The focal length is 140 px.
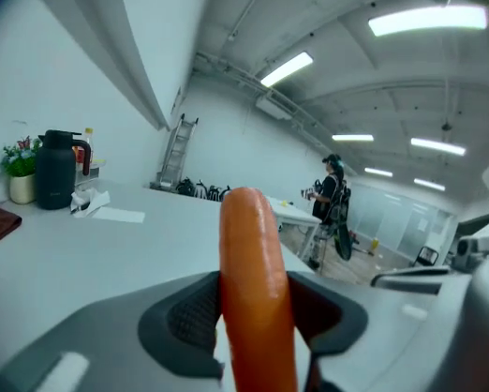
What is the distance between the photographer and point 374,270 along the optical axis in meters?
1.957

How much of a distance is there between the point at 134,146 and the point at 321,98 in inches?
147.69

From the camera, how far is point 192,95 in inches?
111.43

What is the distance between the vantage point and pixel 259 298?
6.8 centimetres

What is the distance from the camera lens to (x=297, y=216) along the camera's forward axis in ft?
3.790

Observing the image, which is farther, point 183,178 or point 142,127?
point 183,178

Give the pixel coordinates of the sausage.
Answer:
(253, 291)

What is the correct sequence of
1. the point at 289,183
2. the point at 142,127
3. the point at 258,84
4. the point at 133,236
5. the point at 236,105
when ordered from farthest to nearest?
1. the point at 289,183
2. the point at 236,105
3. the point at 258,84
4. the point at 142,127
5. the point at 133,236

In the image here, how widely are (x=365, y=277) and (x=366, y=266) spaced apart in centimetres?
63.1

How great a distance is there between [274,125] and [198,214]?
4.048m

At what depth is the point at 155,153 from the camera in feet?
7.655

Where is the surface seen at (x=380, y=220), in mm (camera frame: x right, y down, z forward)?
(5086, 842, 3974)

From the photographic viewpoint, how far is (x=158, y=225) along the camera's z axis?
1.273 ft

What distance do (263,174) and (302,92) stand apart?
2398 mm

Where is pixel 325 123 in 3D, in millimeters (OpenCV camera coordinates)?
(2705, -2455, 4115)

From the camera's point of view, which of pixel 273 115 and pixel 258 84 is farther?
pixel 273 115

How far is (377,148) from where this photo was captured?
3.825 metres

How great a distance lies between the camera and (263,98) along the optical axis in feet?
9.680
